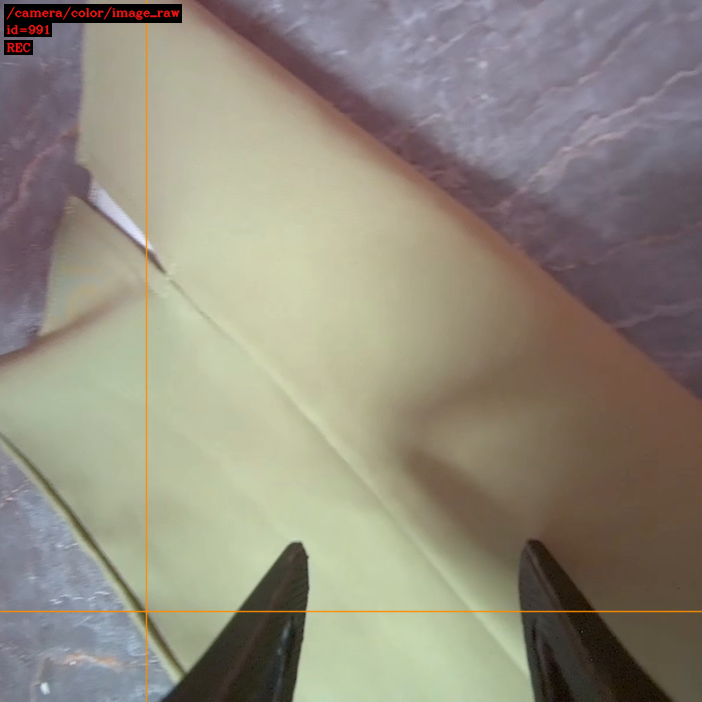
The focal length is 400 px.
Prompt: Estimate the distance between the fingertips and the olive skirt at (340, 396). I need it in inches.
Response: 2.0

